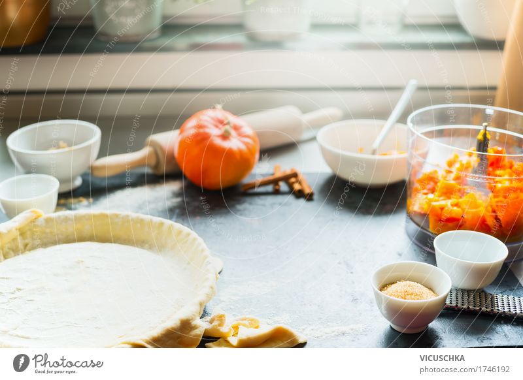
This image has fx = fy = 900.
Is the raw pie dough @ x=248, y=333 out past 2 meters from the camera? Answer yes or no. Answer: no
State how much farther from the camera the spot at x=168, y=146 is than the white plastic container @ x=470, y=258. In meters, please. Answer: approx. 0.24 meters
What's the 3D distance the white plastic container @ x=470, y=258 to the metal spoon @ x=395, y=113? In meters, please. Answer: approx. 0.30 meters
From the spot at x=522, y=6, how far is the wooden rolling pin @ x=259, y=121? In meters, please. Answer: approx. 0.43 meters
